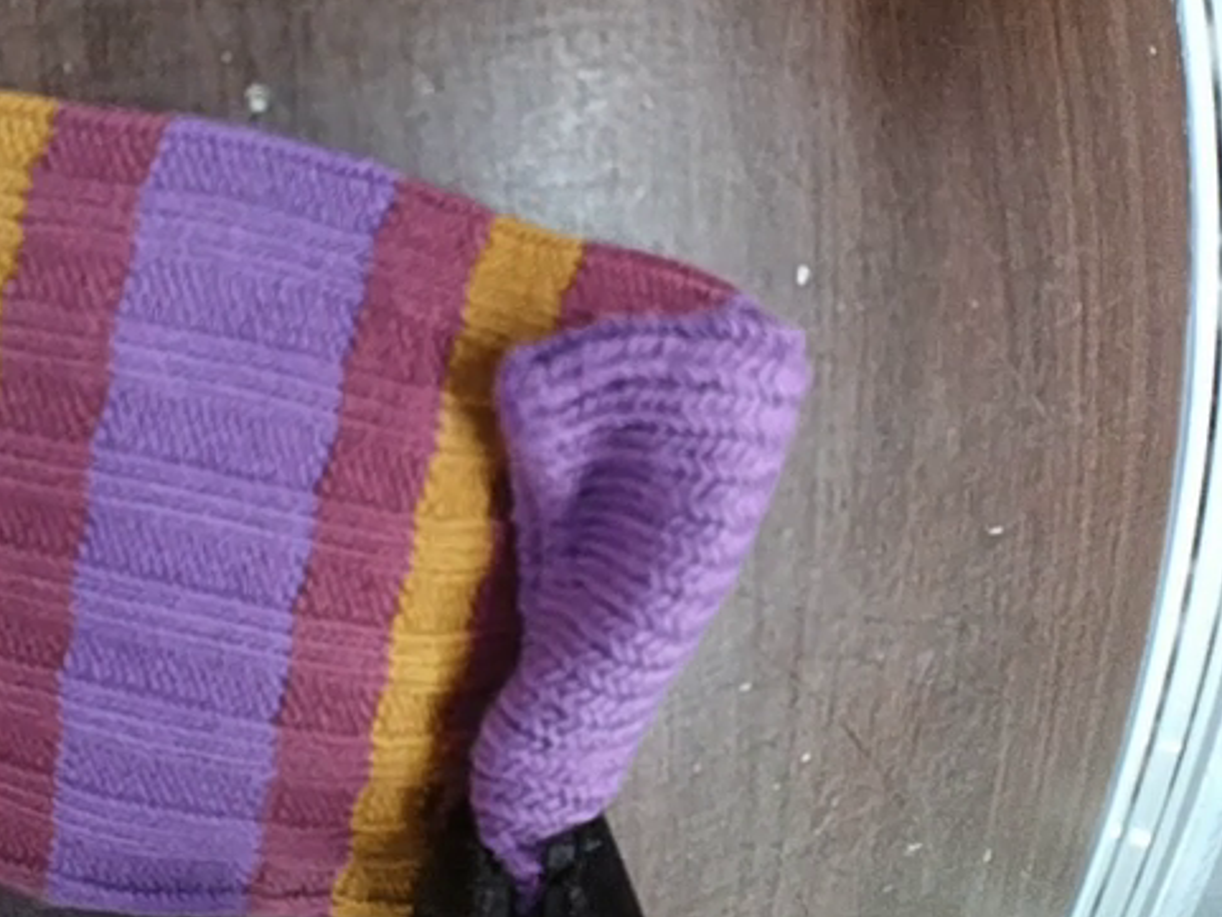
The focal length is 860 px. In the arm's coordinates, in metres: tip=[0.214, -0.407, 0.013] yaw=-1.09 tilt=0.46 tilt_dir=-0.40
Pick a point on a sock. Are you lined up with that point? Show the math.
Sock: at (125, 580)
Where the gripper would land: (506, 809)
Error right in the picture: about -0.041 m
Error up in the picture: about 0.038 m
Picture right, in the arm's axes = (cos(yaw), sin(yaw)) = (cos(-1.09), sin(-1.09)) = (0.462, -0.887)
Picture up, in the arm's axes = (-sin(yaw), cos(yaw)) = (0.887, 0.462)
Move = error right * picture right + error up * picture up = -0.041 * (0.462, -0.887) + 0.038 * (0.887, 0.462) = (0.015, 0.054) m
New position = tip + move = (0.214, -0.407) + (0.015, 0.054) = (0.229, -0.353) m
Distance to move = sqrt(0.015^2 + 0.054^2) = 0.056 m
Lined up (within 0.02 m)? 0.056 >= 0.02, so no
